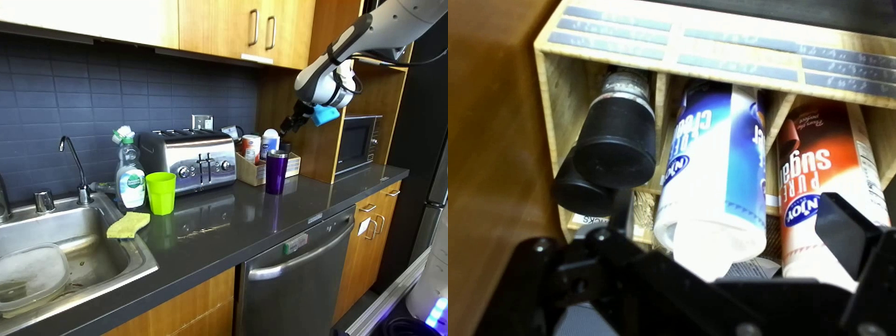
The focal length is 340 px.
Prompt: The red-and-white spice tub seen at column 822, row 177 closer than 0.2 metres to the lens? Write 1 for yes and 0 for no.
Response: 0

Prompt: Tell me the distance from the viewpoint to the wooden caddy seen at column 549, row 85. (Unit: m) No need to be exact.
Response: 0.29 metres

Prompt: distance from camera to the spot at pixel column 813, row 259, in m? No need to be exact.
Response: 0.24 metres

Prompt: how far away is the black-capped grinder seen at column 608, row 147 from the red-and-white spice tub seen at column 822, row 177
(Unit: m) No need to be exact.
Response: 0.16 metres

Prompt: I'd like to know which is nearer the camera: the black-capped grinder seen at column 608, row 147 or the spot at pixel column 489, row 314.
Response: the spot at pixel column 489, row 314

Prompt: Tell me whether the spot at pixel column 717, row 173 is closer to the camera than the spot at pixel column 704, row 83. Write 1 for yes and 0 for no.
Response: 1

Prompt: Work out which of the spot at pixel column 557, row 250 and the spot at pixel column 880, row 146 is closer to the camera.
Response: the spot at pixel column 557, row 250

